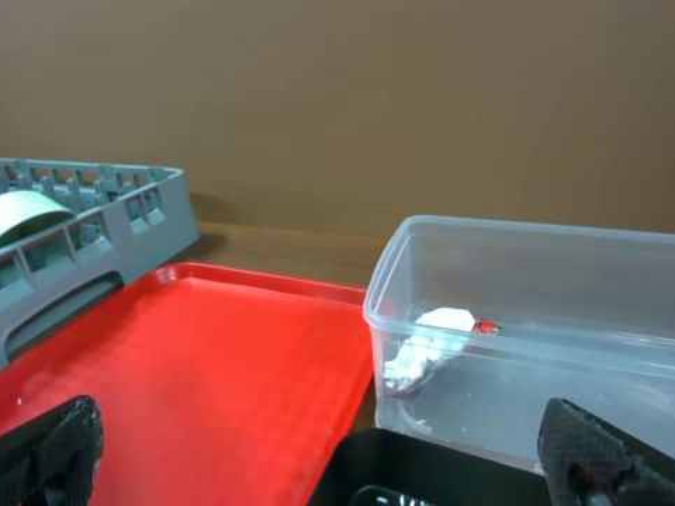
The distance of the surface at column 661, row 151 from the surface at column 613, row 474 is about 55.3 centimetres.
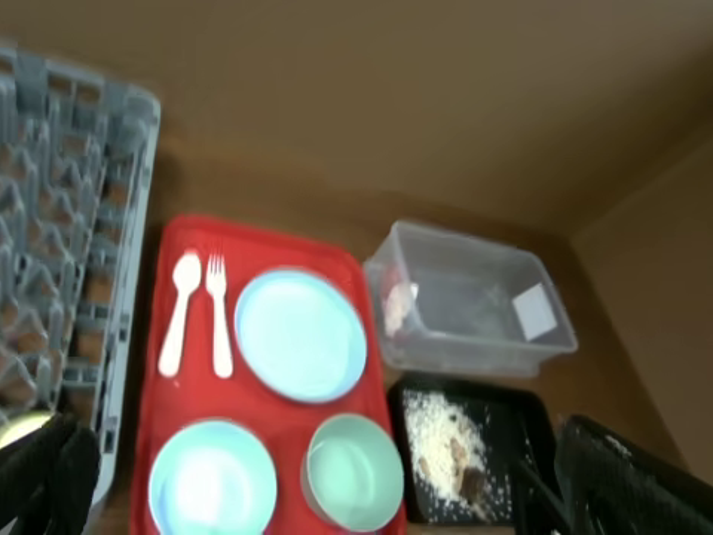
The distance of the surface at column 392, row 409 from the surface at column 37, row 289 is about 43.8 centimetres.
